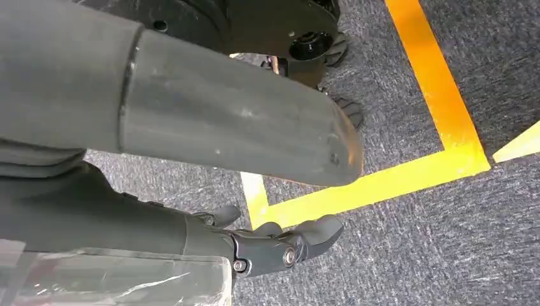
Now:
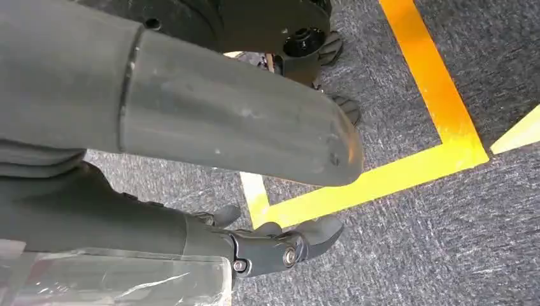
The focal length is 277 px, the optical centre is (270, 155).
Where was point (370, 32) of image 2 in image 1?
[376, 35]
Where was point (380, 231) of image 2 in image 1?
[379, 235]
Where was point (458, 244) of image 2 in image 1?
[456, 251]
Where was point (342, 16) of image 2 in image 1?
[349, 18]
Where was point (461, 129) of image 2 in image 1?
[464, 136]
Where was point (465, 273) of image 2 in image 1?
[462, 281]
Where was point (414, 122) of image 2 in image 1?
[417, 127]
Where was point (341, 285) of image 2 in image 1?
[338, 288]
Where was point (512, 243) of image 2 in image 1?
[510, 252]
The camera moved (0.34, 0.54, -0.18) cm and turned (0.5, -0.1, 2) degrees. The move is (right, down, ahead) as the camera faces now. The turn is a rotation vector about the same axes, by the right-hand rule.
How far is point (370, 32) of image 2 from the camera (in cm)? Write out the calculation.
Match in image 1: (376, 35)
Lens distortion: small
With the camera's turn undone = (376, 35) rotated by (-0.5, 0.1, -2) degrees = (372, 34)
Parallax in x = 372 − 370 = 2 px, too small to triangulate
Depth ≈ 62.0 cm
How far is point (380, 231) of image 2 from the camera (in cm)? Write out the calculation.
Match in image 1: (379, 235)
Lens distortion: small
With the camera's turn undone = (379, 235) rotated by (-0.5, 0.1, -2) degrees = (383, 234)
Parallax in x = 383 − 380 = 3 px, too small to triangulate
Depth ≈ 54.8 cm
